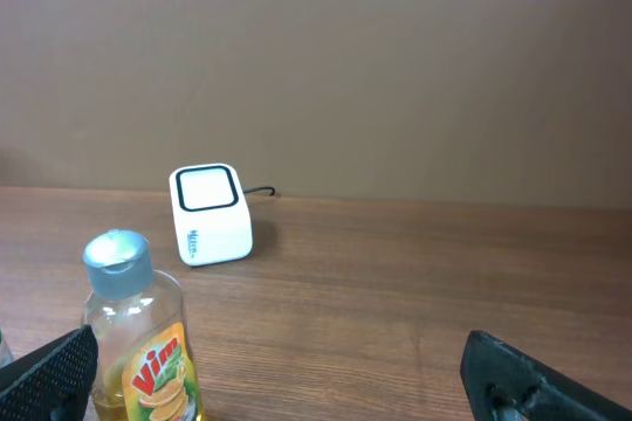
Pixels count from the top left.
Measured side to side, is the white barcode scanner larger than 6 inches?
nope

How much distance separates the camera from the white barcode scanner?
18.3 inches

